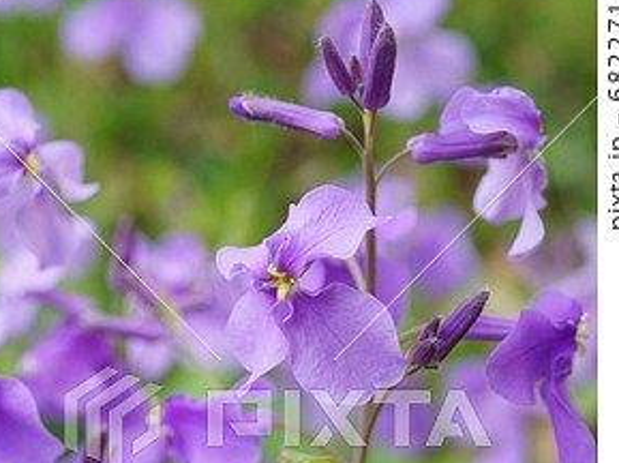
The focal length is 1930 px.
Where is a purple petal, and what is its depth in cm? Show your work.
Pixel: (343, 344)
Edges: (294, 305), (397, 382)
Span in pixels = √((397 − 294)² + (382 − 305)²) = 129 px
Physical span ≈ 1.8 cm
Distance = focal length × physical span / span in pixels = 1930 × 1.8 / 129 = 26.9 cm
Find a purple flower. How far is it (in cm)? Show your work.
Pixel: (313, 307)
Edges: (290, 208), (341, 399)
Span in pixels = √((341 − 290)² + (399 − 208)²) = 198 px
Physical span ≈ 2.7 cm
Distance = focal length × physical span / span in pixels = 1930 × 2.7 / 198 = 26.3 cm
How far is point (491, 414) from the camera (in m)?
0.445
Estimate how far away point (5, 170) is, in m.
0.296
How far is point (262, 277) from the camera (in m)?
0.267
